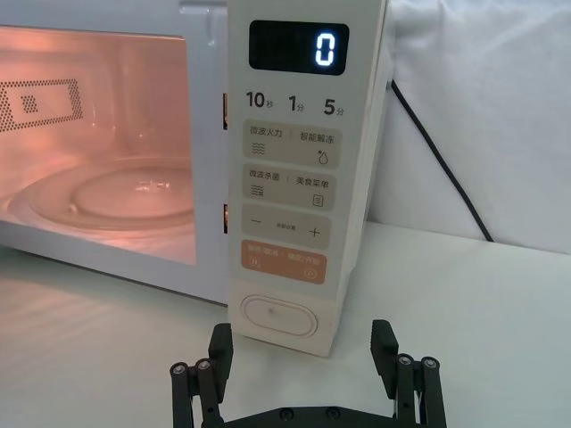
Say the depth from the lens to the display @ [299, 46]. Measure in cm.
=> 17.9 cm.
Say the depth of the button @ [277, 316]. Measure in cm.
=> 25.2 cm.
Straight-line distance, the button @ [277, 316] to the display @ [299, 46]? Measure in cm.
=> 17.5 cm.
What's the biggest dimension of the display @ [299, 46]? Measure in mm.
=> 51 mm.
